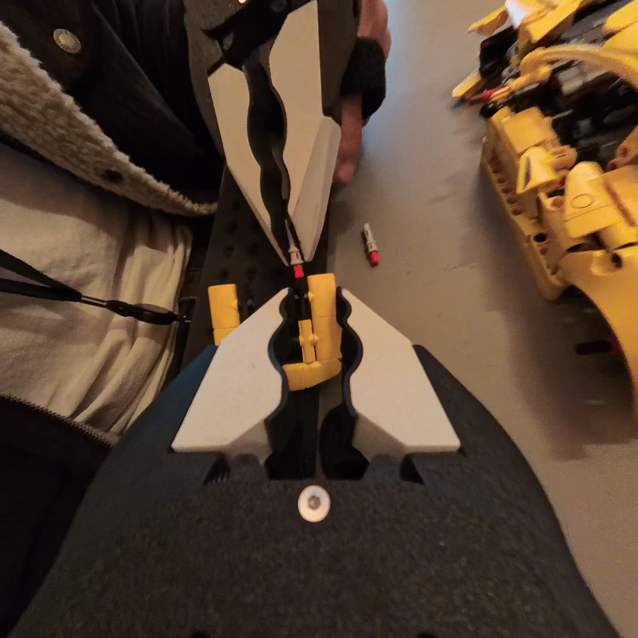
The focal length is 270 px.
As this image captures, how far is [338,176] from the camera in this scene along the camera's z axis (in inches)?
5.83

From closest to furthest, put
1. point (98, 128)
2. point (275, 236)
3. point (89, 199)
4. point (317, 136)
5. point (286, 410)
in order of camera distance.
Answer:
point (286, 410) → point (317, 136) → point (275, 236) → point (98, 128) → point (89, 199)

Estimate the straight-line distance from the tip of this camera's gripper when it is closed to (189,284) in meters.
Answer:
0.190

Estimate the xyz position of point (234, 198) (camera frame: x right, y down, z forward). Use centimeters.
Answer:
(-7.1, -10.1, 22.5)

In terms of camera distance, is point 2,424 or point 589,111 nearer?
point 589,111

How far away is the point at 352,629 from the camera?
37mm

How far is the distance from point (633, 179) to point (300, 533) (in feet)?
0.501

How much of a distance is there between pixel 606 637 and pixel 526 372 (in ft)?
0.358

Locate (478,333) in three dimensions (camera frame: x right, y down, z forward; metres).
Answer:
(0.085, 0.008, 0.142)

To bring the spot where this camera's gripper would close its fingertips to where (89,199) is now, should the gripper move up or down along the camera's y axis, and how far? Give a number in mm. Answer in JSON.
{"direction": "up", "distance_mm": 93}

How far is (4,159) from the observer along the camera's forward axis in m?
0.196

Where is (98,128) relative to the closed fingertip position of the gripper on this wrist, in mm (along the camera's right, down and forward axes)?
(-155, -119, 37)

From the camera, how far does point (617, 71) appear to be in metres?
0.094

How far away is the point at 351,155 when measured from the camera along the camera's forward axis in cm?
14.2

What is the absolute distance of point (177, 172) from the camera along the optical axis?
0.288 metres

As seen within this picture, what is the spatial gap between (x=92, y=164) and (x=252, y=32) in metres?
0.156

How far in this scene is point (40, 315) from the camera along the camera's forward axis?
0.672 feet

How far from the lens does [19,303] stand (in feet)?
0.641

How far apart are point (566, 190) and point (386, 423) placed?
11.6 centimetres

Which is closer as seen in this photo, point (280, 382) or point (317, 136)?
point (280, 382)

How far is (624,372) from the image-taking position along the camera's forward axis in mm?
115

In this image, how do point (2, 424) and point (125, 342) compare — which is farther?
point (125, 342)

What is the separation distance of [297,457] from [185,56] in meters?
0.353

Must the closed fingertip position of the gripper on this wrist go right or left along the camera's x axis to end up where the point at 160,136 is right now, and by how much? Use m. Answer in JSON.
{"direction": "left", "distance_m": 0.151}

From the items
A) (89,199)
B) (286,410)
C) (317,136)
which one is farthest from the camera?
(89,199)

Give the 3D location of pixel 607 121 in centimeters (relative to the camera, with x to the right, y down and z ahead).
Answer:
(13.1, -9.0, 12.2)

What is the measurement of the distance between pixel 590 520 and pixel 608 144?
6.46 inches
